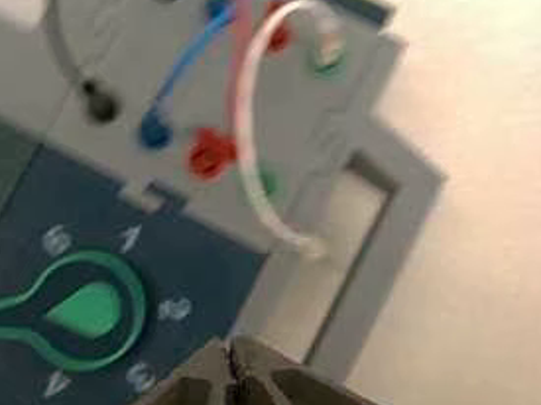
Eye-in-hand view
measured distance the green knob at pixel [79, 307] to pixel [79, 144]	2.5 in
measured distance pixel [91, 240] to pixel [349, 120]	4.4 in
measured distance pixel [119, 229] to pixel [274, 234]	2.4 in
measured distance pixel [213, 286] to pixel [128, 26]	4.3 in
